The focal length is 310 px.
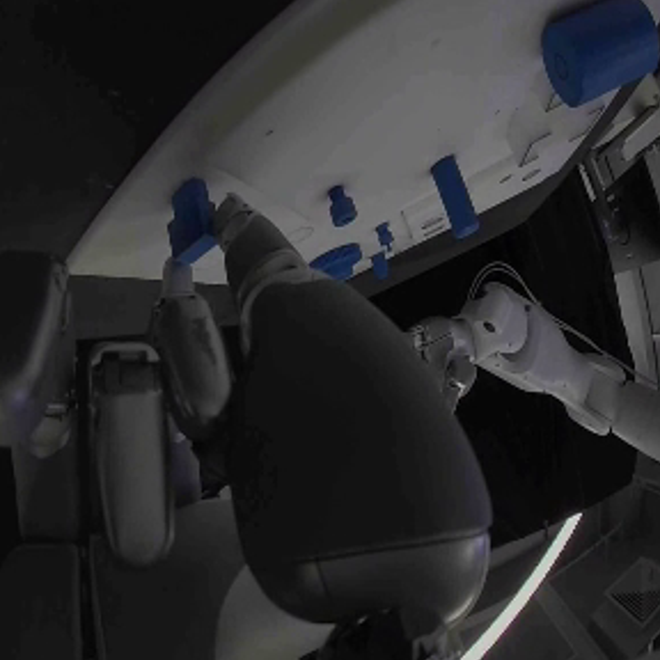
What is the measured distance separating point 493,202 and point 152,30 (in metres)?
0.400

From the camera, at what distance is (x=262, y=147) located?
99mm

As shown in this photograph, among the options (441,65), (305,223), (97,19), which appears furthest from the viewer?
(305,223)

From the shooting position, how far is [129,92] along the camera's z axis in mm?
73

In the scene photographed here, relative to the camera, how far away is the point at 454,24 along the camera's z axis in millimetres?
78

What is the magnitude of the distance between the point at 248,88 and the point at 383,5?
4.6cm

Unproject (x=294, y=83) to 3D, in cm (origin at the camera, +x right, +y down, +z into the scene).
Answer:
(-0.8, -5.8, 8.0)

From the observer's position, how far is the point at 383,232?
0.960 feet

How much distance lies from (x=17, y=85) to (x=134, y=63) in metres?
0.038

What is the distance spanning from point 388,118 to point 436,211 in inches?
7.64

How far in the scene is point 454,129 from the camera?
0.469 ft

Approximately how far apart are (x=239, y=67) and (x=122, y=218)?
0.271 feet

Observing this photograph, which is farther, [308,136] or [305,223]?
[305,223]

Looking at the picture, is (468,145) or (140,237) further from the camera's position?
(468,145)

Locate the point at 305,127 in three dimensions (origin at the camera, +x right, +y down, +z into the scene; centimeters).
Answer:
(-0.6, -5.8, 10.0)

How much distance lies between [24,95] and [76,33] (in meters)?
0.025

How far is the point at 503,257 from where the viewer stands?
1.281 m

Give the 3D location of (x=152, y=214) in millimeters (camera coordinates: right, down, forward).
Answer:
(-84, -46, 126)

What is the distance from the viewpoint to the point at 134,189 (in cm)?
10.4

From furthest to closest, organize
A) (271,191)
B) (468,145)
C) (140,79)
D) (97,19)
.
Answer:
(468,145)
(271,191)
(140,79)
(97,19)

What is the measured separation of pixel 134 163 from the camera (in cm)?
10.0

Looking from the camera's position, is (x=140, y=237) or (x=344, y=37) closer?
(x=344, y=37)

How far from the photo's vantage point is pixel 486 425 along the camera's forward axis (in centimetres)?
119.3
